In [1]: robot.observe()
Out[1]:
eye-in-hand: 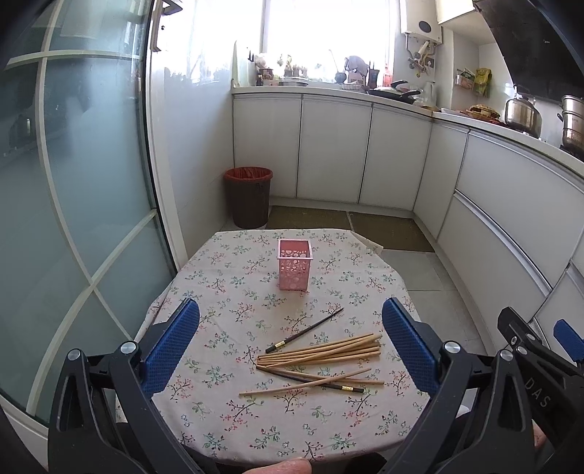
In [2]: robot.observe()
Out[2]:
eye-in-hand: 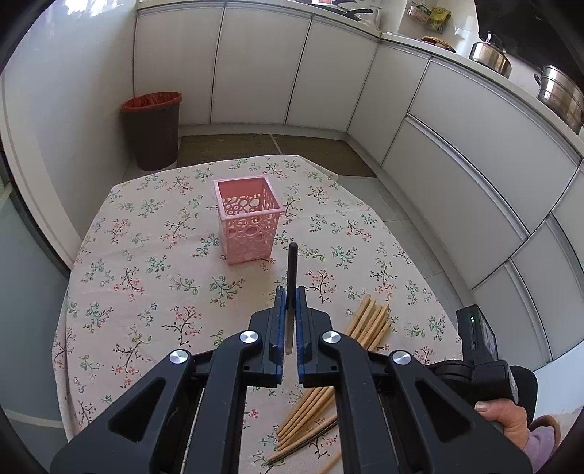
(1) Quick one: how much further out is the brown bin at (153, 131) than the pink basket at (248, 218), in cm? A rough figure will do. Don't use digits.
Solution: Forty-one centimetres.
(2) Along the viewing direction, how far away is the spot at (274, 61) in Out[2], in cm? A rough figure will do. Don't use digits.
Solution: Eighty-one centimetres.
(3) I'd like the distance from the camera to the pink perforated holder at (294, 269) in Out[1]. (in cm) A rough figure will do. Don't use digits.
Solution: Fifty centimetres.
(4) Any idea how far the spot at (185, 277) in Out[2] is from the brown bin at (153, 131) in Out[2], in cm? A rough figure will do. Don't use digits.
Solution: Seventy-one centimetres.
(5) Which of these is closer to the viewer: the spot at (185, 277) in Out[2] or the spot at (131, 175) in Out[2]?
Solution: The spot at (185, 277) in Out[2].
